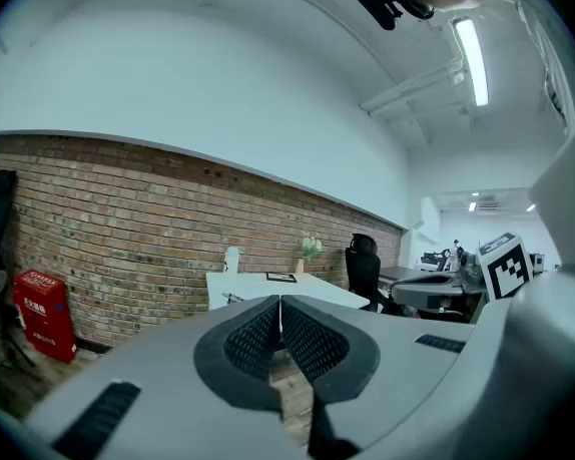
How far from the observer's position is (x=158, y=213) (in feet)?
2.257

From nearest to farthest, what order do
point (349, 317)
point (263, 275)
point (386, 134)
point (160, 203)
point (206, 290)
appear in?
1. point (349, 317)
2. point (160, 203)
3. point (206, 290)
4. point (263, 275)
5. point (386, 134)

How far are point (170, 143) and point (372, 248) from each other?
1508mm

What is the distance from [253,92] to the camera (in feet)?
2.563

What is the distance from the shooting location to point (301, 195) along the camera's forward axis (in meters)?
1.212

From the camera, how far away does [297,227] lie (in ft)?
3.937

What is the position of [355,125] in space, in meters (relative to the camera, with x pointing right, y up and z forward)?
(0.767, 1.144, 1.402)

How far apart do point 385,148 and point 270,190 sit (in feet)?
6.276

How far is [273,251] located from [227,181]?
579 mm

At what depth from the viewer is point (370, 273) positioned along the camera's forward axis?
110.5 centimetres

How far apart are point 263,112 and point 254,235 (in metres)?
0.837

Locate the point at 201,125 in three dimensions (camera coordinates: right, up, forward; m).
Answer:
(-0.464, 0.572, 0.649)

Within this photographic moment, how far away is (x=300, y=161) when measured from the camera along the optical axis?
3.326 feet

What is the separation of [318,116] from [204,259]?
1.411 metres

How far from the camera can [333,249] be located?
56.69 inches

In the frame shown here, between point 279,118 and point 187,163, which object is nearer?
point 187,163

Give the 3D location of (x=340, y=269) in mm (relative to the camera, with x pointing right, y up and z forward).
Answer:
(545, -406, 1514)

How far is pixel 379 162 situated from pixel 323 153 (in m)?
1.068

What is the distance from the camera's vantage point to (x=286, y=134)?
3.090ft

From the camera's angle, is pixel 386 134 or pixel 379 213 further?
pixel 386 134

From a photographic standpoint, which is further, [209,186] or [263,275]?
[263,275]

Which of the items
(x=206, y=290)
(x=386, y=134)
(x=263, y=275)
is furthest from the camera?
(x=386, y=134)

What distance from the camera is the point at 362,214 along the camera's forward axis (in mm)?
1706
